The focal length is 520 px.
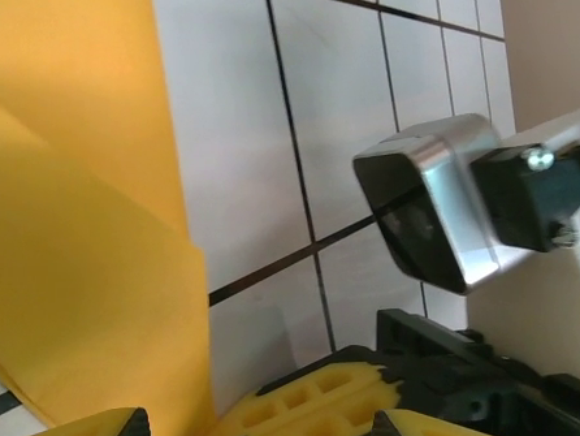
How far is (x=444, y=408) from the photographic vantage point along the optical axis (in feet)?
0.386

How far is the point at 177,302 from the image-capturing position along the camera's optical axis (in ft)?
0.412

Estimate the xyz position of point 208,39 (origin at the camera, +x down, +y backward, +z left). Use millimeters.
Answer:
(-55, -160, 25)

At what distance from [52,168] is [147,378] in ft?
0.178

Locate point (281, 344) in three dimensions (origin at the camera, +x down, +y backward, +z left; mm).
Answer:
(44, -177, 3)

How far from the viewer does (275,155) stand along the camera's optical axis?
7.24 inches

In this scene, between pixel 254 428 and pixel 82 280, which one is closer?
pixel 82 280

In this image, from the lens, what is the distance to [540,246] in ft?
0.388

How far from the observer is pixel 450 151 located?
0.126m

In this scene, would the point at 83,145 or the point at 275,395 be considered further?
the point at 275,395

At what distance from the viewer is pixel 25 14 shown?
0.328ft

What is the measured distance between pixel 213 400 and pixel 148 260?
0.053m

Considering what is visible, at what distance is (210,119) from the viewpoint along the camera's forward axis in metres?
0.157

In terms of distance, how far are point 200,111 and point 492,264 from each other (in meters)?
0.091

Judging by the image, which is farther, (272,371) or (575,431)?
(272,371)

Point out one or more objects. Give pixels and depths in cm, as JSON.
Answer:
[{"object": "paper", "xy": [22, 190], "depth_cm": 9.6}]

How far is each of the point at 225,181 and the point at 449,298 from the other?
20.7 centimetres

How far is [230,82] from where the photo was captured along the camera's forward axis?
167 millimetres
